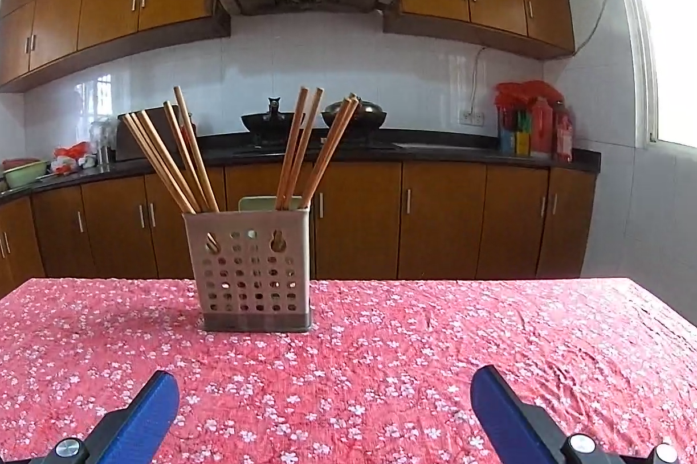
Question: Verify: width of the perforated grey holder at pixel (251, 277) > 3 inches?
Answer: yep

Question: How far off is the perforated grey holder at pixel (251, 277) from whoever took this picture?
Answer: Close to 37.3 centimeters.

